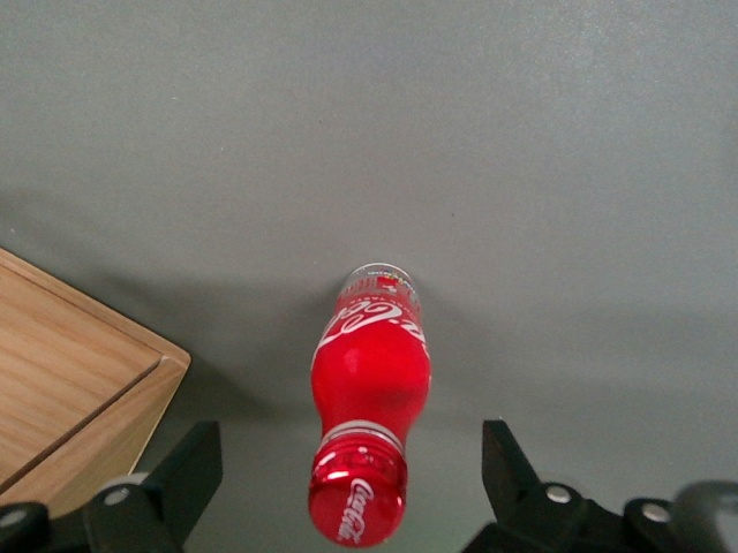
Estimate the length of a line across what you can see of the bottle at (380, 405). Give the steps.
Actual size ≈ 4.3 cm
Opposite edges: (314, 404), (424, 406)
Size in the image = √((424 − 314)² + (406 − 404)²) = 110 px
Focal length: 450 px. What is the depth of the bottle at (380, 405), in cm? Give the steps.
Depth = focal length × actual size / size in the image = 450 × 4.3 / 110 = 17.6 cm
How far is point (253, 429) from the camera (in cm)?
32.2
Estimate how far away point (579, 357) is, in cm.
30.2
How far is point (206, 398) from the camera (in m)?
0.32
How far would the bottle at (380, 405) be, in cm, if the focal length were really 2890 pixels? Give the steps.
Depth = focal length × actual size / size in the image = 2890 × 4.3 / 110 = 113.0 cm
